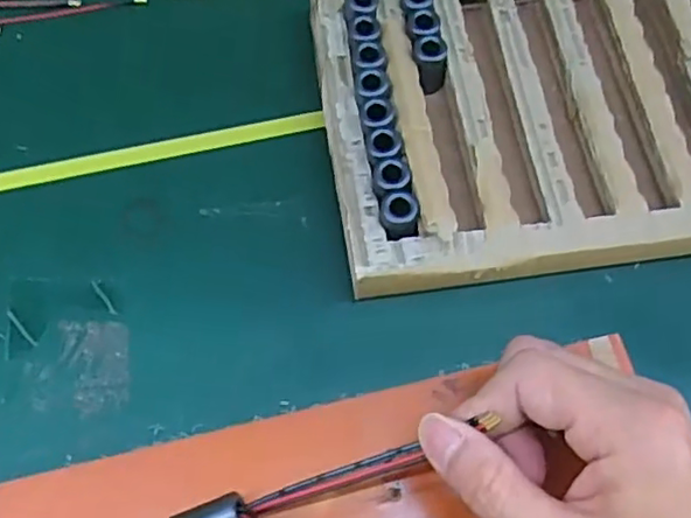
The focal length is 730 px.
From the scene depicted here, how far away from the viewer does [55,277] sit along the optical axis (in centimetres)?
34.8

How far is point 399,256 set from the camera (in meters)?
0.331

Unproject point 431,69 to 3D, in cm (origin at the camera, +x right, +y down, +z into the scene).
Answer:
(4.4, -9.7, 37.5)

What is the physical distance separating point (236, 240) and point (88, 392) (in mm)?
98

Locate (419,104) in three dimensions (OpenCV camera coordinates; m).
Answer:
(0.037, -0.076, 0.360)

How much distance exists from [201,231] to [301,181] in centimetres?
5.6

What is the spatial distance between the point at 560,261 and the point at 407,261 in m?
0.072

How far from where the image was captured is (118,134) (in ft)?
1.283

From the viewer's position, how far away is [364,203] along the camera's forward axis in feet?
1.127

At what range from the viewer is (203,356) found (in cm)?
33.6

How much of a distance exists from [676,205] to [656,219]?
0.053 ft

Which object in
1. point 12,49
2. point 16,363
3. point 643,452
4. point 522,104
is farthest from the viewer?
point 12,49

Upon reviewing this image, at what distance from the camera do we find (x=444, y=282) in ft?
1.104

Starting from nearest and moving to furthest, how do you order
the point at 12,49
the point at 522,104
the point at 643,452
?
the point at 643,452, the point at 522,104, the point at 12,49

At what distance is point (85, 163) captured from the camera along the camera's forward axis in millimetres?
375

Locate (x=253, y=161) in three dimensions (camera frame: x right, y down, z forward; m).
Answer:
(-0.047, -0.050, 0.378)

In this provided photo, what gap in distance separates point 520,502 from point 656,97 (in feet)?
0.759

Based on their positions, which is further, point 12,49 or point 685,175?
point 12,49

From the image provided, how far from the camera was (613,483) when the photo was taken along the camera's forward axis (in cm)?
23.0

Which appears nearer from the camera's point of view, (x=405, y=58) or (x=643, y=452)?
(x=643, y=452)

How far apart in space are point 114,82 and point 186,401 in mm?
187

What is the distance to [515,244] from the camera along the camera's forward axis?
1.098ft
